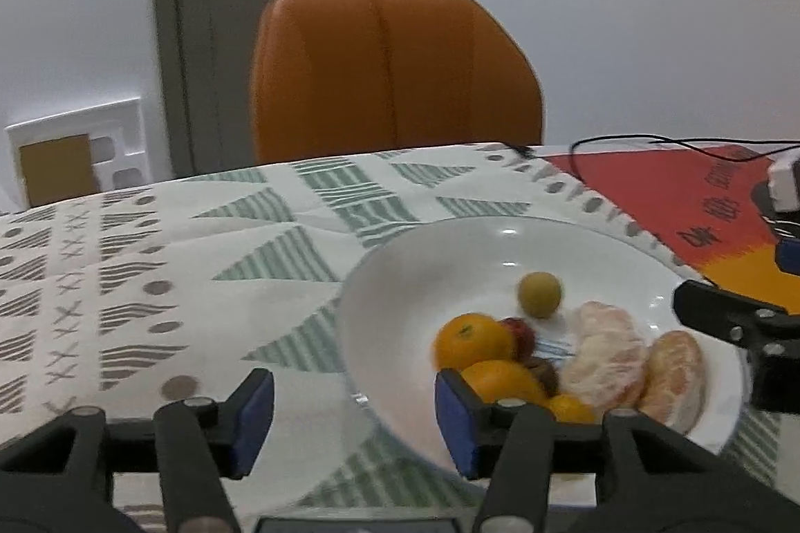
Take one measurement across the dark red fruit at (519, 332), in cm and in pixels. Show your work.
Physical size ≈ 2.2 cm
Edge pixels: (513, 316), (529, 359)
Size in the image = √((529 - 513)² + (359 - 316)²) = 46 px
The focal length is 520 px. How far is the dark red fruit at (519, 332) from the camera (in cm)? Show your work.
Depth = focal length × physical size / size in the image = 520 × 2.2 / 46 = 24.9 cm
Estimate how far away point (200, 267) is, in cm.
32.7
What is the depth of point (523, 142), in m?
0.78
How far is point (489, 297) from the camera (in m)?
0.29
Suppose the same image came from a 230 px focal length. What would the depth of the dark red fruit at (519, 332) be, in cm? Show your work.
Depth = focal length × physical size / size in the image = 230 × 2.2 / 46 = 11.0 cm
